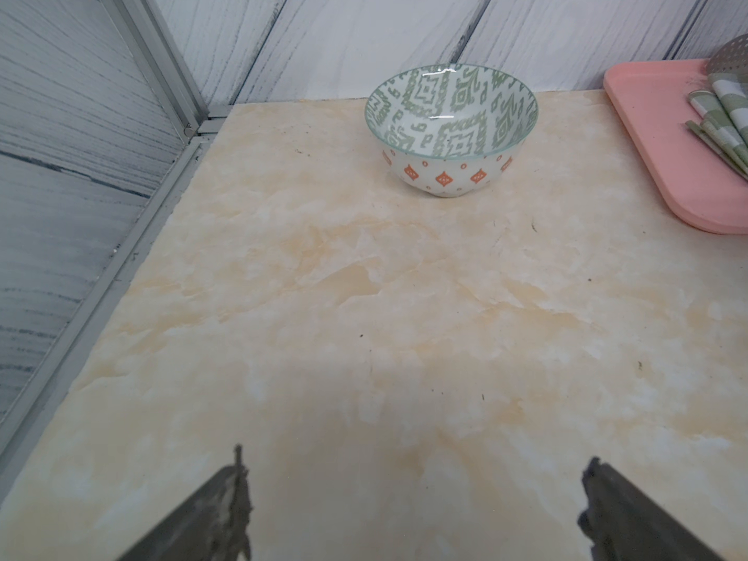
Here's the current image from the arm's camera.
**You're looking through the wrist camera. How would you move to aim straight at the patterned bowl @ (450, 128)?
(A) 4.3 cm to the left, 5.5 cm up
(B) 4.3 cm to the right, 5.5 cm up
(C) 4.3 cm to the right, 5.5 cm down
(D) 4.3 cm to the left, 5.5 cm down**
B

**Tell me how far into the scene the patterned bowl @ (450, 128) sits, measured from the camera.
(A) 77.1 cm
(B) 50.4 cm
(C) 21.5 cm
(D) 32.9 cm**
D

